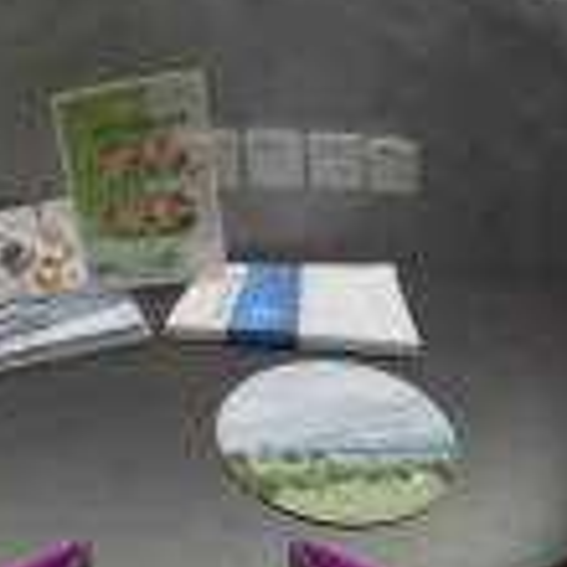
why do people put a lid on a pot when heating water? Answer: The lid traps heat and steam, so the water boils faster and uses less energy.
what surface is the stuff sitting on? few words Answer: a dark grey tabletop
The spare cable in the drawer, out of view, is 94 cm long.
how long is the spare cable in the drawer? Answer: 94 cm
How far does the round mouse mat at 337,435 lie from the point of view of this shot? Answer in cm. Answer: Approx. 36.9 centimetres
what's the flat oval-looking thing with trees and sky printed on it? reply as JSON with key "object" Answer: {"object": "round mat with a landscape print"}
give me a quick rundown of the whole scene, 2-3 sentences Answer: A round mat with a landscape picture lies on a dark grey surface, with a white stack wrapped in a blue band behind it. A green printed card stands at the back left, next to a white card with colourful pictures and a flat book-like item. Four white square plates line the grey backdrop, and magenta gripper tips show at the bottom edge.
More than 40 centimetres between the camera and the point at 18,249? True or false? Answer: True
